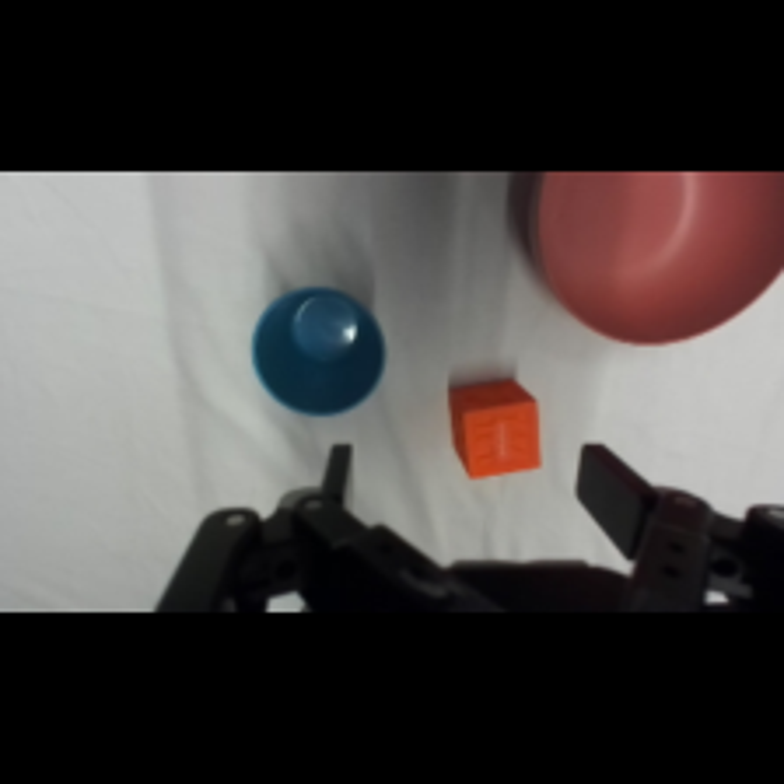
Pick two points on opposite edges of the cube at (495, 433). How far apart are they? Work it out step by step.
True span ≈ 7.5 cm
Edges: (489, 379), (501, 473)
Span in the image = √((501 − 489)² + (473 − 379)²) = 95 px
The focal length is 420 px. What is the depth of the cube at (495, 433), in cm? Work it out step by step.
Depth = focal length × true span / span in the image = 420 × 7.5 / 95 = 33.2 cm
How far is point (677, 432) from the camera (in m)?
0.38
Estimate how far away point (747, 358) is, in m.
0.36
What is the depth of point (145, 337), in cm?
31.8
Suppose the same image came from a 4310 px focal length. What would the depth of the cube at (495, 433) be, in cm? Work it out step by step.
Depth = focal length × true span / span in the image = 4310 × 7.5 / 95 = 340.3 cm
